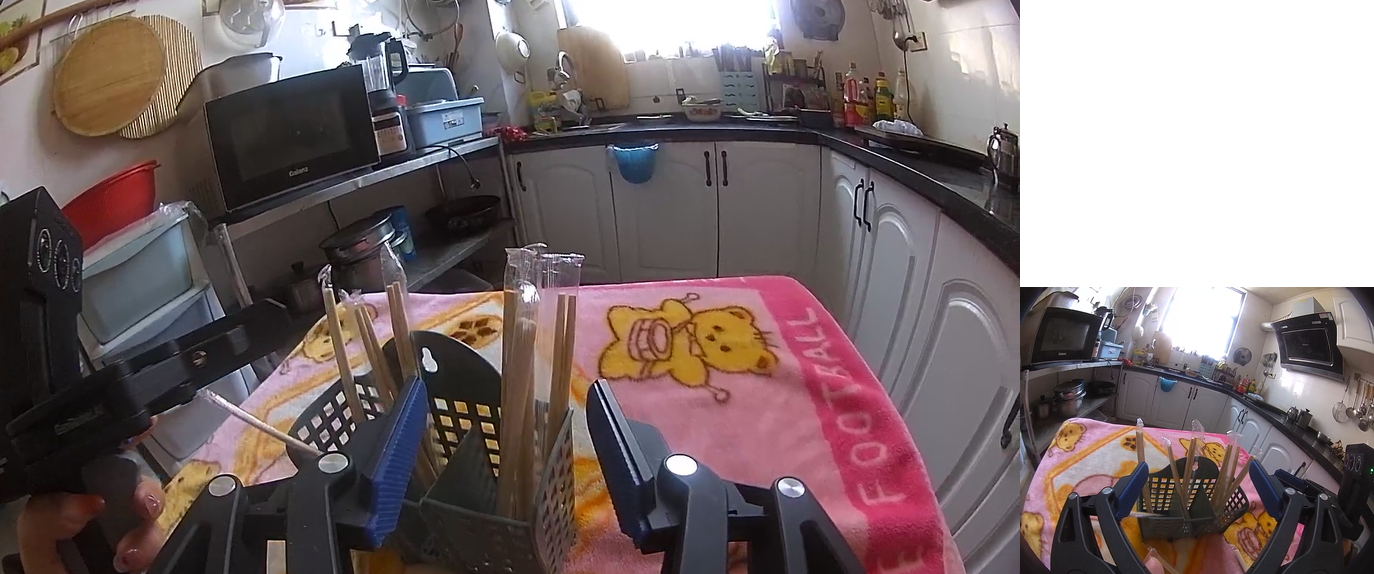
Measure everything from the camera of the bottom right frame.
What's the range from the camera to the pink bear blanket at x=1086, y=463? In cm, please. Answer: 27.2
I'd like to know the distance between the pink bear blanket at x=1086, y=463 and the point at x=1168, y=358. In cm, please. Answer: 187.3
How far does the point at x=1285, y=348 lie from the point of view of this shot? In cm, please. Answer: 114.2
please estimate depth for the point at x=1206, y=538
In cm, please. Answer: 21.1
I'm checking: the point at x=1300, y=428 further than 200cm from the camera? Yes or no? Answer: No.
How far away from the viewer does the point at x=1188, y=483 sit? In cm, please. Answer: 20.7
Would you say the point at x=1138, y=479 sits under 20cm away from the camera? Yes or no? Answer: Yes.
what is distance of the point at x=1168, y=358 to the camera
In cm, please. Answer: 178.4
